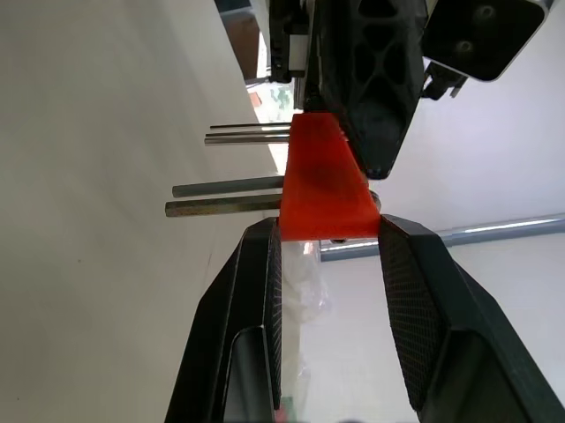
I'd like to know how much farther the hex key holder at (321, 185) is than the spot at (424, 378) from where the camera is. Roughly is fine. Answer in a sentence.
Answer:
Depth difference is 0.03 m.
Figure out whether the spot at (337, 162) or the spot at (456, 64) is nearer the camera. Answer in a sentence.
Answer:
The closer one is the spot at (337, 162).
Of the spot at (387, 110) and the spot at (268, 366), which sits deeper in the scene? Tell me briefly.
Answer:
Probably the spot at (387, 110).
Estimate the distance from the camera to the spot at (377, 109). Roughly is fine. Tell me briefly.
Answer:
Roughly 0.09 m.
